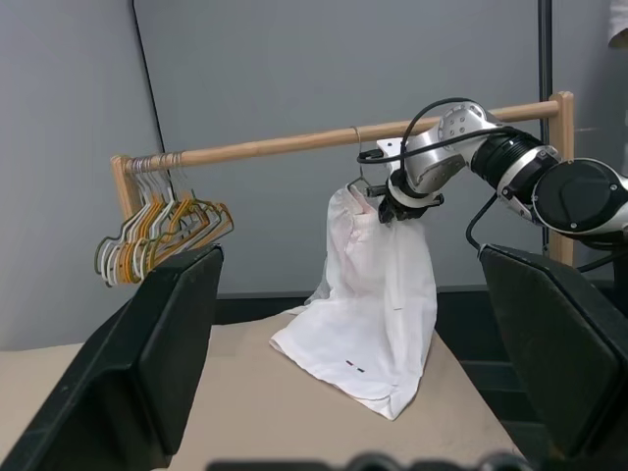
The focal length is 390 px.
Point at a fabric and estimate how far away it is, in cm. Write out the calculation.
Pixel: (360, 336)
Endpoints: (335, 385), (405, 220)
Size in pixels = √((405 − 335)² + (385 − 220)²) = 179 px
Real size ≈ 24.7 cm
Distance = focal length × real size ÷ size in pixels = 390 × 24.7 ÷ 179 = 53.8 cm
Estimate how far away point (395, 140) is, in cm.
51.9
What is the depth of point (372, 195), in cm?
55.6
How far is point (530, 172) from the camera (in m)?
0.361
